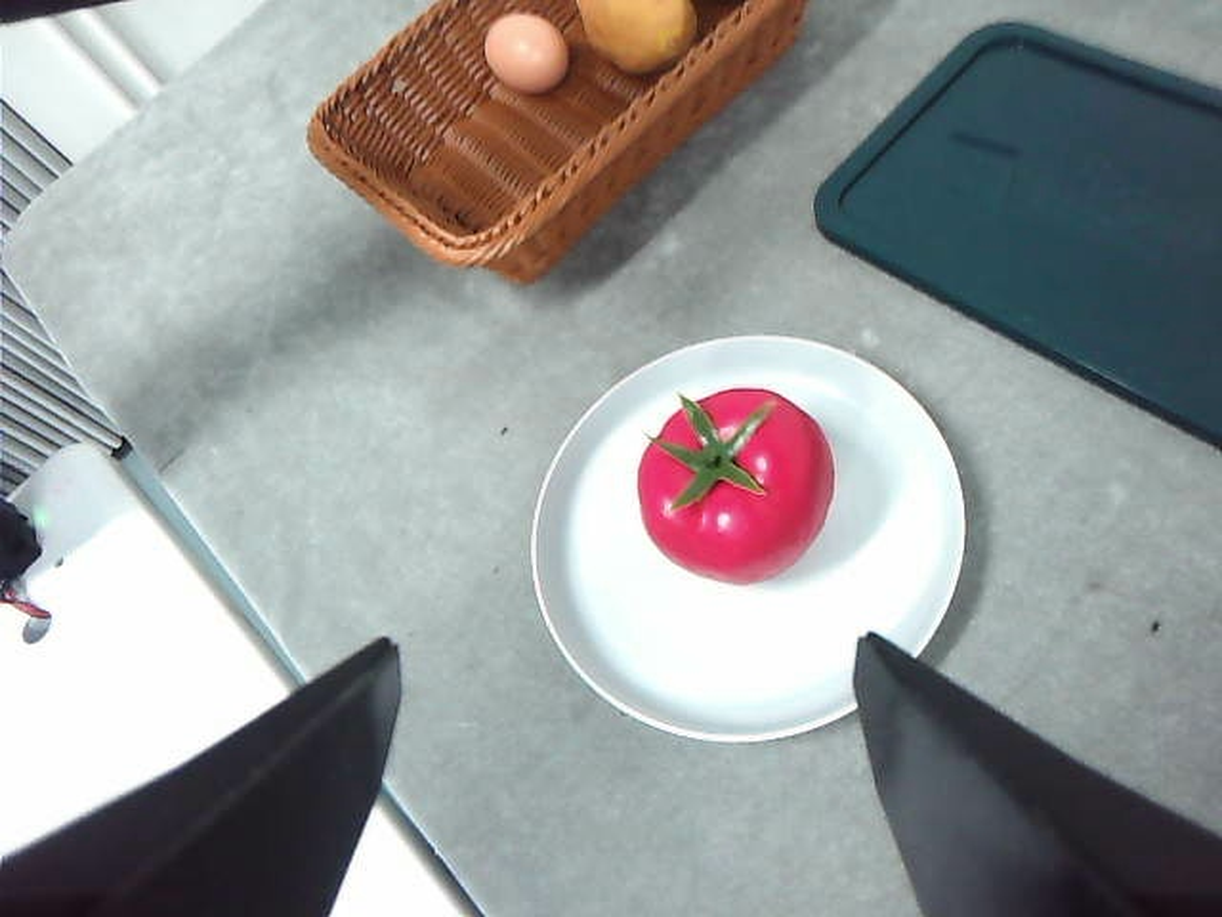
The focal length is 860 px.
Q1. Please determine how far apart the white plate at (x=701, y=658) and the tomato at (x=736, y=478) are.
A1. 0.085 m

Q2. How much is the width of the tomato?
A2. 0.074 m

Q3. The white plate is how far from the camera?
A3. 0.364 m

